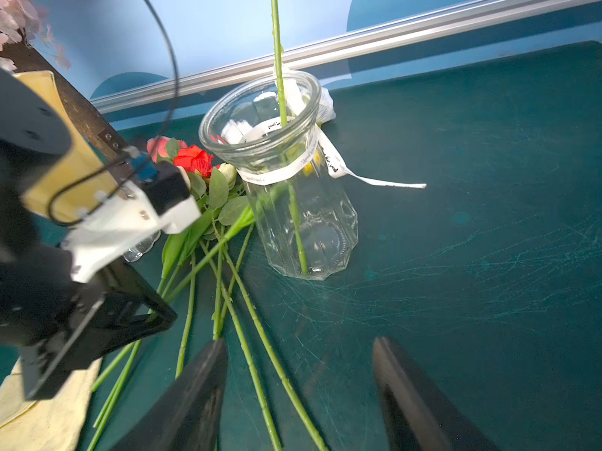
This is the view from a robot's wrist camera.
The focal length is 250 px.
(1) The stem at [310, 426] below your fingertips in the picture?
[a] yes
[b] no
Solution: [a] yes
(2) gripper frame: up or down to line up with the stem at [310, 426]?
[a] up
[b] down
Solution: [b] down
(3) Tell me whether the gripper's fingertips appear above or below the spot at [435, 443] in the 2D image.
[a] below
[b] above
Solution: [b] above
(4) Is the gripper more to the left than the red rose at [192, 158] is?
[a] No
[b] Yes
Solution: [a] No
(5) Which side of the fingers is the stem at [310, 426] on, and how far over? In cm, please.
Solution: Right by 1.3 centimetres.
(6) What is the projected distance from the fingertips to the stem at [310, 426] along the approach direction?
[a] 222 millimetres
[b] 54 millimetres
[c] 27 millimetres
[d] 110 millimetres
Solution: [b] 54 millimetres
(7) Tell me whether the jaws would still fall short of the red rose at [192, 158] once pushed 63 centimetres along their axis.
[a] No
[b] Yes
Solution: [a] No
